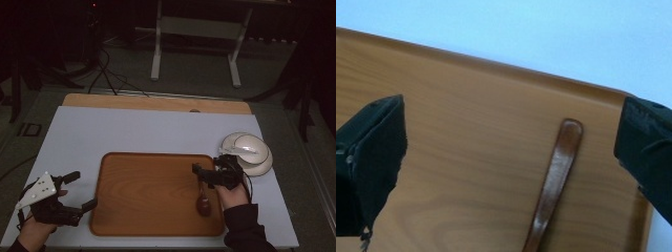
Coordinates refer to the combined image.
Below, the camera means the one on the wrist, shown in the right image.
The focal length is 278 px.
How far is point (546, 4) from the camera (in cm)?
29.2
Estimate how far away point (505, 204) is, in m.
0.190
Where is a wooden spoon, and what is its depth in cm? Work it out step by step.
Position in the image: (553, 184)
Edge pixels: (542, 183), (562, 189)
Apparent size = √((562 − 542)² + (189 − 183)²) = 21 px
True size ≈ 1.4 cm
Distance from the camera = focal length × true size / apparent size = 278 × 1.4 / 21 = 18.5 cm
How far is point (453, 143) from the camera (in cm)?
22.4
